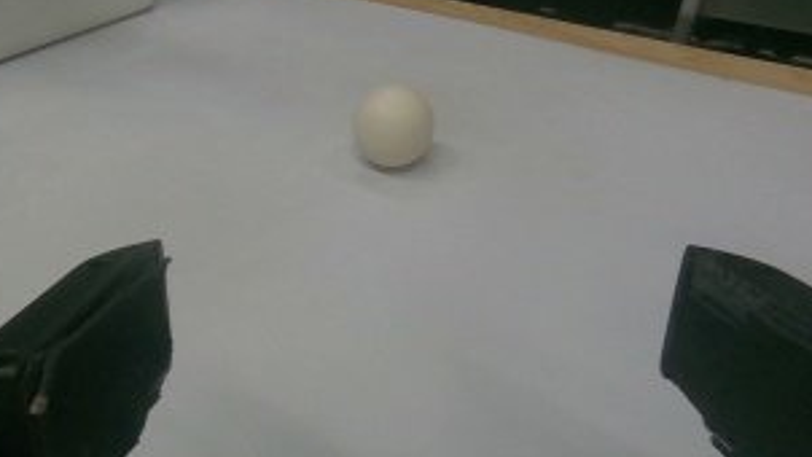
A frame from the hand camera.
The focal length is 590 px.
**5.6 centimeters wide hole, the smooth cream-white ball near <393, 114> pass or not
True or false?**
true

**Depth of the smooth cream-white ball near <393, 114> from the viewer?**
27.0 centimeters

